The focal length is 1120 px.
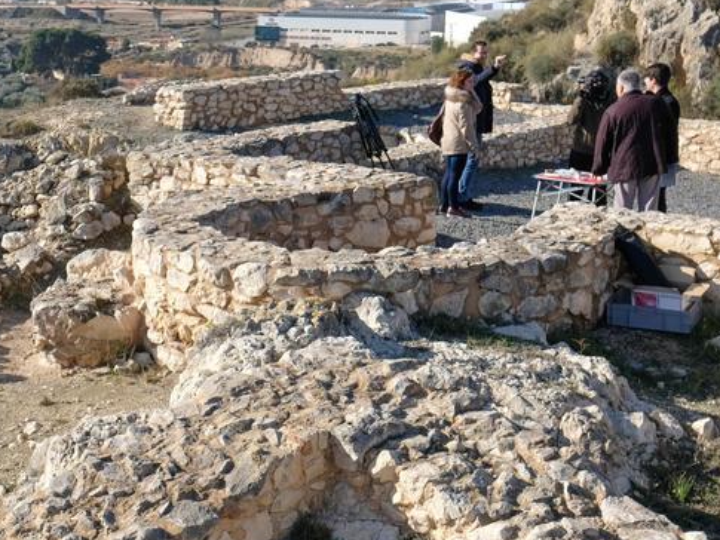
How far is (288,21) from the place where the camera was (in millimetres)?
76657

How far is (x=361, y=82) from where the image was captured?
2216cm

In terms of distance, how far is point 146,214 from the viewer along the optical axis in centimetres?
868

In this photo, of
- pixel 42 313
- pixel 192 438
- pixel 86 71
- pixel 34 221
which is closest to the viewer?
pixel 192 438

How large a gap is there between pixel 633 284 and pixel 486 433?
13.4 ft

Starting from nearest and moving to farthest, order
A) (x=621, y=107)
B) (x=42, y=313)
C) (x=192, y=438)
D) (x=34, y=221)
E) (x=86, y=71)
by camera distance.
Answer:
(x=192, y=438), (x=42, y=313), (x=621, y=107), (x=34, y=221), (x=86, y=71)

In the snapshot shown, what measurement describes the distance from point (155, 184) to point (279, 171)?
171 cm

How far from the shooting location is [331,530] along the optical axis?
16.8ft

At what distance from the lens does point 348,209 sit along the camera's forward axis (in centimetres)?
961

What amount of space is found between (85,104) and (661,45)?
12.2m

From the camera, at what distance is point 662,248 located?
9.17 meters

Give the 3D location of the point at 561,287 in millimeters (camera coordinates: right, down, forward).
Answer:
(1430, 123, 8520)

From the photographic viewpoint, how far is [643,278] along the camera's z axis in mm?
9165

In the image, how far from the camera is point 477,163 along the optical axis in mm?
13585

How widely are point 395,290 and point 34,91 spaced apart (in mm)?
34171

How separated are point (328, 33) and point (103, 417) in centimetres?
6801

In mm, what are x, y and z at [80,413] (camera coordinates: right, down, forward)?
(-1815, 938, 7163)

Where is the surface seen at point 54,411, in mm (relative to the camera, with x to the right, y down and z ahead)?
(-2011, 939, 7217)

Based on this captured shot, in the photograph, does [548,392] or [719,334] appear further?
[719,334]

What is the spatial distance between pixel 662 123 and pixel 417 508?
611cm

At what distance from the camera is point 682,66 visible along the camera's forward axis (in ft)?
77.1

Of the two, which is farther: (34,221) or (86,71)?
(86,71)
